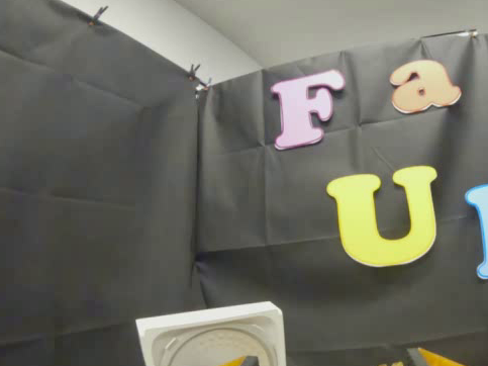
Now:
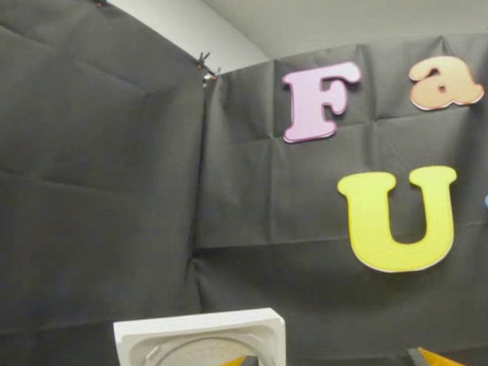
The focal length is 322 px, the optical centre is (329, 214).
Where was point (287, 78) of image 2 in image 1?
[275, 87]
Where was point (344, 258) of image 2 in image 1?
[336, 255]
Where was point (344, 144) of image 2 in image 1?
[331, 148]
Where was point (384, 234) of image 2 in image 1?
[371, 231]
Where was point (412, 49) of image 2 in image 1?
[392, 54]
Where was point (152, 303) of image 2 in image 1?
[160, 306]
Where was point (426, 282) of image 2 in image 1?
[413, 274]
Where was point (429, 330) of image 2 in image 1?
[419, 319]
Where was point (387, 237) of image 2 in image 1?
[374, 234]
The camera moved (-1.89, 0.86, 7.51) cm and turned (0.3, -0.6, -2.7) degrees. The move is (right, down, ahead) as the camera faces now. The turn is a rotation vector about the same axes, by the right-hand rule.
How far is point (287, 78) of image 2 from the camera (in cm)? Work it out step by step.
Same point in image 1: (275, 87)
Lens distortion: too large to triangulate
Depth by eye ≈ 118.5 cm
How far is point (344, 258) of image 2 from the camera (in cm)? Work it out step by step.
Same point in image 1: (336, 255)
Lens distortion: too large to triangulate
Depth by eye ≈ 89.5 cm
